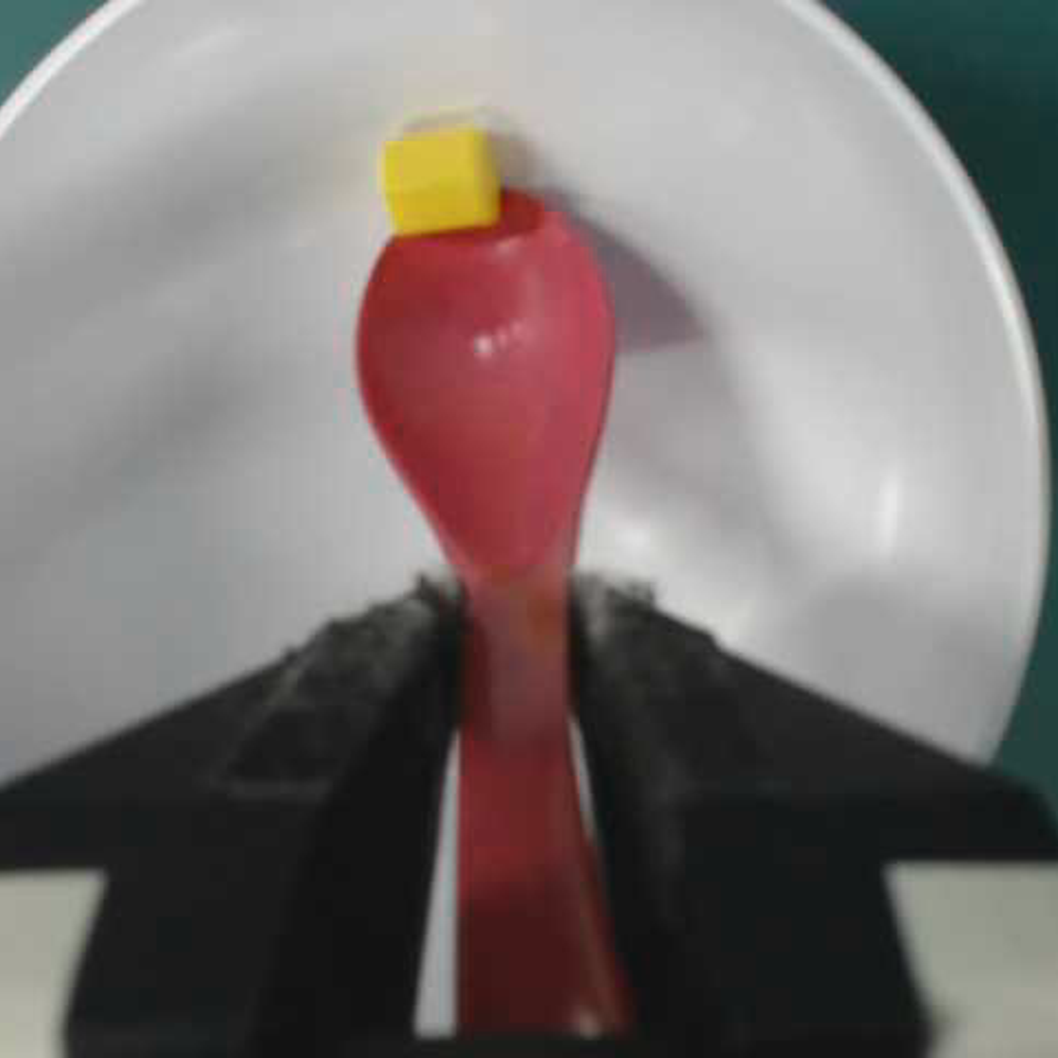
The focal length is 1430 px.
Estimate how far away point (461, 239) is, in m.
0.193
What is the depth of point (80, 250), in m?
0.192
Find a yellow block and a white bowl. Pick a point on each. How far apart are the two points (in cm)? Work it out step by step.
Yellow block: at (439, 179), depth ≈ 19.2 cm
White bowl: at (106, 441), depth ≈ 20.4 cm
Gap in the image plane ≈ 5.9 cm
Depth gap = 20.4 − 19.2 = 1.2 cm
Distance = √(gap in the image plane² + depth gap²) = √(5.9² + 1.2²) = 6.0 cm
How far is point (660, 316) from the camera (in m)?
0.204
